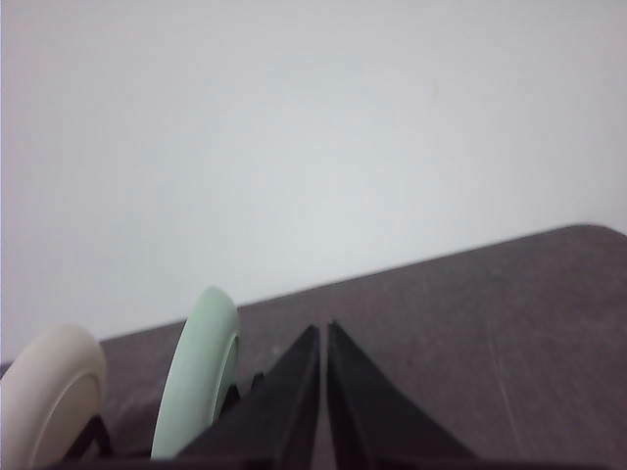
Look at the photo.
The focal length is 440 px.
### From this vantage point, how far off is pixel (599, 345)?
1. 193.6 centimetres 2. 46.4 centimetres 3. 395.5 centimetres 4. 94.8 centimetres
2

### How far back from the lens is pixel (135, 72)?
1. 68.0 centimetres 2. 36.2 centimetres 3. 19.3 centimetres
1

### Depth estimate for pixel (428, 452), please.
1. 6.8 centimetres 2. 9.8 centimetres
1

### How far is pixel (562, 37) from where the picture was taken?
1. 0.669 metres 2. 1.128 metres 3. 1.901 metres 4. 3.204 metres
1

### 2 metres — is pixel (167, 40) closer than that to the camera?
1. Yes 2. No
1

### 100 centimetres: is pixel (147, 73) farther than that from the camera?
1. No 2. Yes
1

